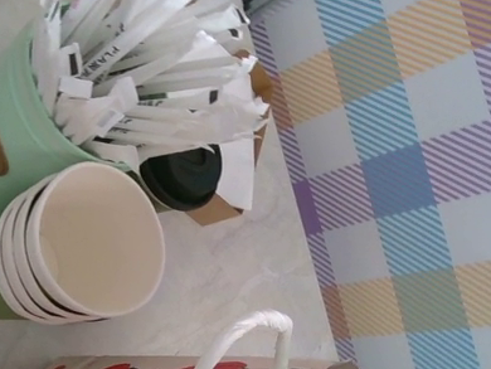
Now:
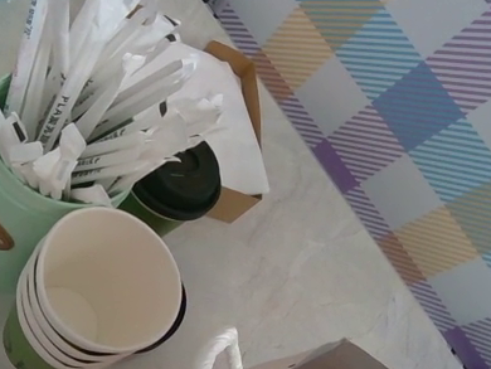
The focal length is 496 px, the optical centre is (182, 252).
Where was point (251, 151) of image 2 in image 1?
[245, 166]
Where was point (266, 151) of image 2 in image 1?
[257, 171]
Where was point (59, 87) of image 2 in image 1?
[112, 36]
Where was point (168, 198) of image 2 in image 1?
[167, 182]
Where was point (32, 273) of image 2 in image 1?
[26, 209]
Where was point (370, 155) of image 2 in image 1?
[342, 209]
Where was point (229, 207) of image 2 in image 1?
[209, 211]
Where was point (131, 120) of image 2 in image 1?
[165, 95]
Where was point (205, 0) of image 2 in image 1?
[244, 9]
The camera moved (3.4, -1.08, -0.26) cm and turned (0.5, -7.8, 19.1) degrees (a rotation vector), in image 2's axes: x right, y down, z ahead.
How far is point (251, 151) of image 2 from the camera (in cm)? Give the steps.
Same point in image 1: (245, 166)
Lens distortion: small
Without the rotation = (245, 166) rotated by (-0.5, 7.8, -19.1) degrees = (282, 141)
Shift in x = 282 - 251 = 31 px
Pixels from centre = 282 - 182 = 100 px
Depth = (focal length * move right - pixels from centre * move ahead) / shift = (496 * 3.4 - 100 * (-0.26)) / 31 = (1686.4 - (-26)) / 31 = 1712.4 / 31 = 55.2 cm
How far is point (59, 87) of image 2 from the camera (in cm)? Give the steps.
Same point in image 1: (112, 36)
Lens distortion: small
Without the rotation = (112, 36) rotated by (-0.5, 7.8, -19.1) degrees = (114, 68)
Shift in x = 114 - 59 = 55 px
Pixels from centre = 114 - 182 = -68 px
Depth = (focal length * move right - pixels from centre * move ahead) / shift = (496 * 3.4 - (-68) * (-0.26)) / 55 = (1686.4 - 17.68) / 55 = 1668.72 / 55 = 30.3 cm
